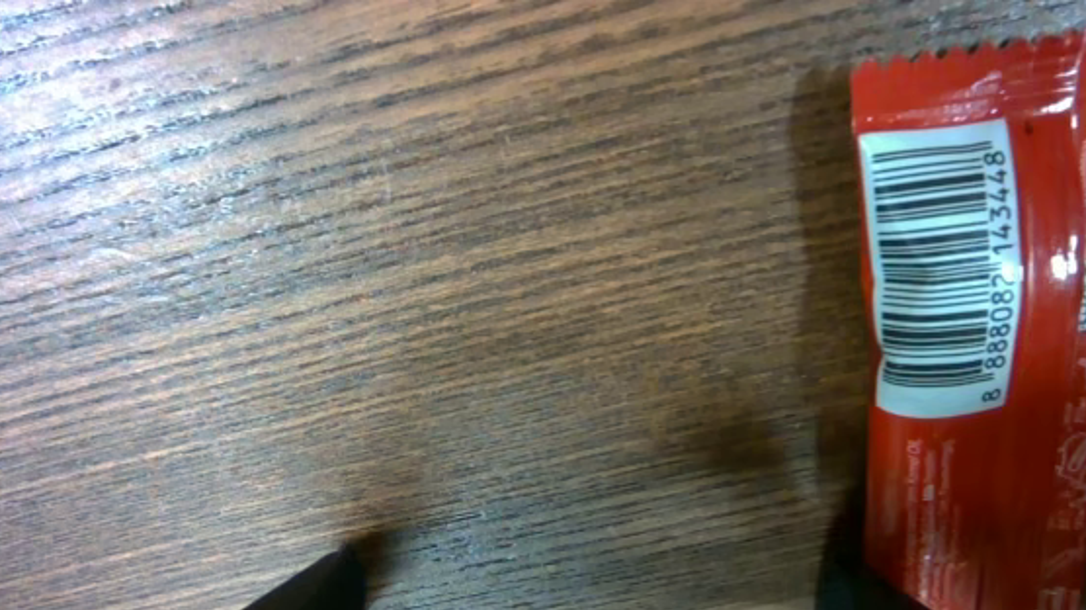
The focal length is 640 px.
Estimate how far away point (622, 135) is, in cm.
7.4
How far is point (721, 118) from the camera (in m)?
0.073
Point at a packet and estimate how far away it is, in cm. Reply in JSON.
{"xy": [983, 120], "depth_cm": 6.7}
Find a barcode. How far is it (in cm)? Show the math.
Location: (940, 176)
Opposite edges: (935, 130), (955, 415)
Apparent size = √((955 - 935)² + (415 - 130)²) = 286 px
True size ≈ 3.3 cm
Distance from the camera = focal length × true size / apparent size = 640 × 3.3 / 286 = 7.4 cm
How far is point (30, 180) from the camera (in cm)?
7.5
